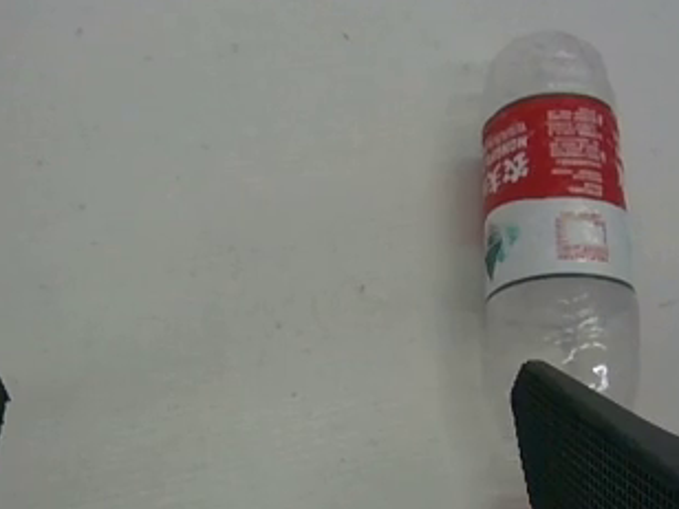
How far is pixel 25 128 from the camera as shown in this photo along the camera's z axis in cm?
37.8

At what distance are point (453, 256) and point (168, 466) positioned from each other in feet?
0.540

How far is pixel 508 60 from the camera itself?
16.21 inches

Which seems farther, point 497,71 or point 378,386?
point 497,71

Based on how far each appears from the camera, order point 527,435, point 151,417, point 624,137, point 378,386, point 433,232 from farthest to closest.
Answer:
1. point 624,137
2. point 433,232
3. point 378,386
4. point 151,417
5. point 527,435

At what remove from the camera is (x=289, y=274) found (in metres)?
0.385

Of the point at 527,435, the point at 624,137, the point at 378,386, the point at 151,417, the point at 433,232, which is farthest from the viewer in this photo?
the point at 624,137

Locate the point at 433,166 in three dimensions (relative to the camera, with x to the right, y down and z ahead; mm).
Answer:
(46, -43, 429)

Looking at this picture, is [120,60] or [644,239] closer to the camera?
[120,60]

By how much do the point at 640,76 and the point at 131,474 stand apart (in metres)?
0.347

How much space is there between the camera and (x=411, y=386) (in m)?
0.380

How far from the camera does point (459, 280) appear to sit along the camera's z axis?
0.408 metres

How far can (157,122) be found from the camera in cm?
39.7

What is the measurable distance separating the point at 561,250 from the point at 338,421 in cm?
11.7

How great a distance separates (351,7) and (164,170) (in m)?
0.140

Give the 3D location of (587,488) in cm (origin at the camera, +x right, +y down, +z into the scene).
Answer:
(3.3, 3.2, 11.6)

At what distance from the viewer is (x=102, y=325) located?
354mm

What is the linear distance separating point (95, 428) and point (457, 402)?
15.7 cm

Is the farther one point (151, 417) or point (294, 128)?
point (294, 128)

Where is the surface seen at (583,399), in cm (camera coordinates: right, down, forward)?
(3.5, 2.1, 12.5)

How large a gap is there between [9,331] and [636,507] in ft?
0.963

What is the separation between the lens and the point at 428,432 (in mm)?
374

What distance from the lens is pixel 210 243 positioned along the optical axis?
38.1cm
